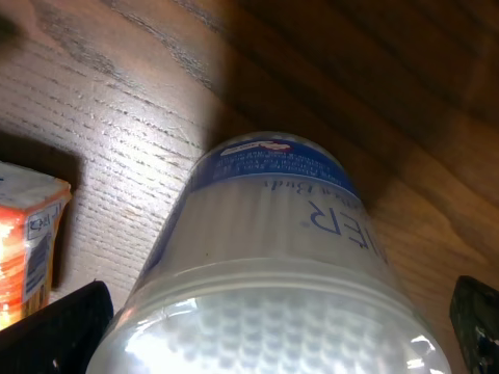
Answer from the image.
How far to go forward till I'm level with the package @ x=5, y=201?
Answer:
3.0 centimetres
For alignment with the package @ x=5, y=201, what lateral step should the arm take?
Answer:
9.3 centimetres to the left
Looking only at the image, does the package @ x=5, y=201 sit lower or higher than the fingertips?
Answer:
higher
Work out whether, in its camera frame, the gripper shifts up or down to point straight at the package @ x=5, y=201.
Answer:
up
